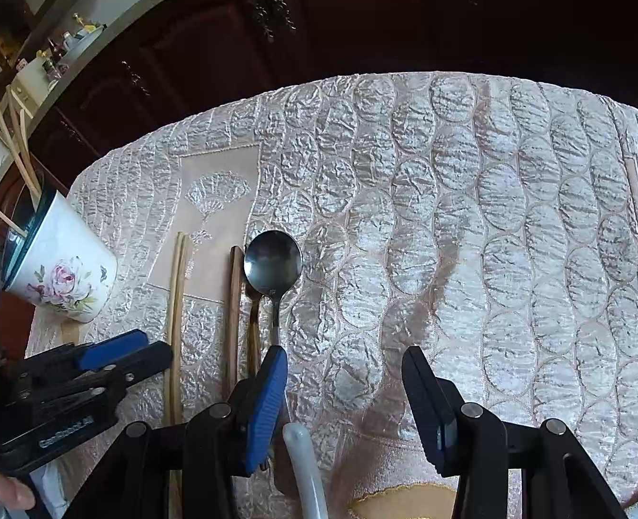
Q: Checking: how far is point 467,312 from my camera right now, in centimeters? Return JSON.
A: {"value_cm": 14}
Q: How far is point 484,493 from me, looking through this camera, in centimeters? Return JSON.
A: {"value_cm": 4}
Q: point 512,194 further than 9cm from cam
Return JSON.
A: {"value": true}
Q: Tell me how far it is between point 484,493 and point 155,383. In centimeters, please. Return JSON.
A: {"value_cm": 21}
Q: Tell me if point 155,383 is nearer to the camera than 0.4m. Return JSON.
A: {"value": true}
